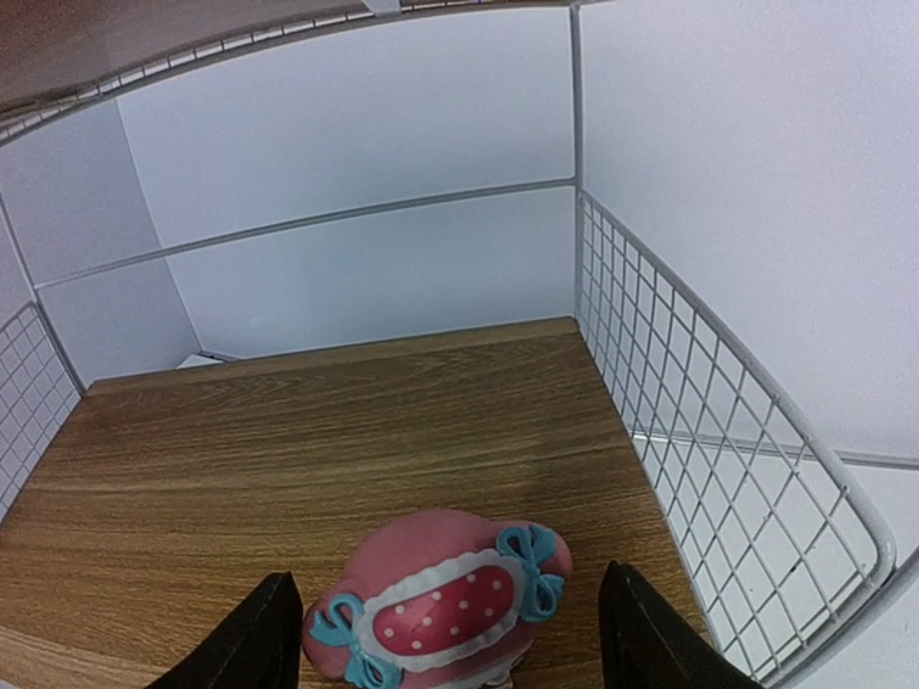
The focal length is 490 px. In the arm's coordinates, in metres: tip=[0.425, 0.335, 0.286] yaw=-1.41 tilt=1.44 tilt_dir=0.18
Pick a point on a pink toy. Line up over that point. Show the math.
Pink toy: pixel (431, 610)
Spot straight below the gripper: (446, 597)
Offset right in the image ≈ -0.001 m
Offset up in the image ≈ -0.010 m
Image right, in the arm's axes = (cos(yaw), sin(yaw)) = (cos(-1.41), sin(-1.41)) = (0.160, -0.987)
Image up, in the arm's axes = (-sin(yaw), cos(yaw)) = (0.987, 0.160)
Move = offset right * image right + offset up * image up = -0.001 * (0.160, -0.987) + (-0.010) * (0.987, 0.160) = (-0.010, -0.001) m
Goal = tip + move = (0.425, 0.335) + (-0.010, -0.001) = (0.415, 0.334) m
Distance to move = sqrt((-0.010)^2 + (-0.001)^2) = 0.010 m
Lined up before moving (within 0.02 m)? 0.010 < 0.02, so yes
